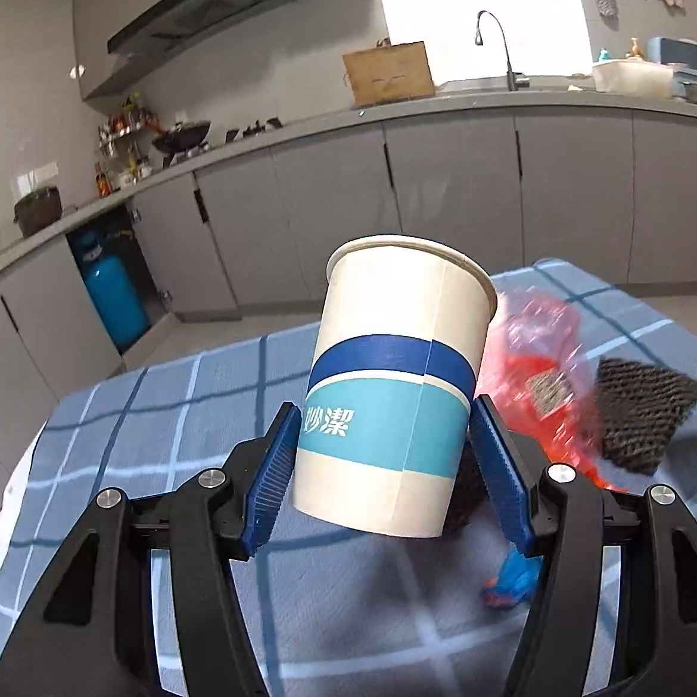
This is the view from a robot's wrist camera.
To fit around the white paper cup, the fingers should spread 4.9cm.
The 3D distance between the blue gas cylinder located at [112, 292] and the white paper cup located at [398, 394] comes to 187.7cm.
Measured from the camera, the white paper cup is 9.5cm away.
